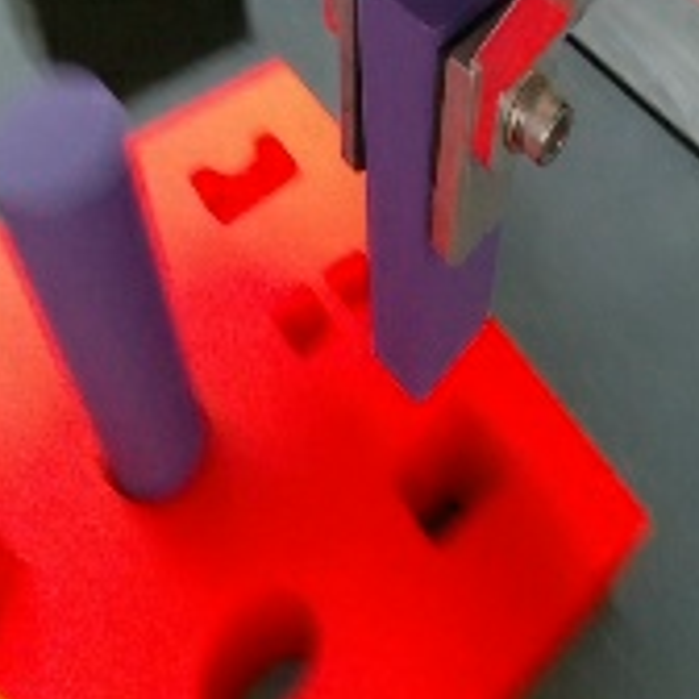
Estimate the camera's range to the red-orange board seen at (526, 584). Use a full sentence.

Measured from the camera, the red-orange board seen at (526, 584) is 20.3 cm away.

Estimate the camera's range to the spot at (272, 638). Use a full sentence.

Measured from the camera, the spot at (272, 638) is 22.3 cm away.

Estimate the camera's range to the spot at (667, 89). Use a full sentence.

Measured from the camera, the spot at (667, 89) is 37.0 cm away.

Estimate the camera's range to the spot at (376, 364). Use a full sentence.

Measured from the camera, the spot at (376, 364) is 24.0 cm away.

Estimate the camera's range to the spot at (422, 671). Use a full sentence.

Measured from the camera, the spot at (422, 671) is 19.2 cm away.

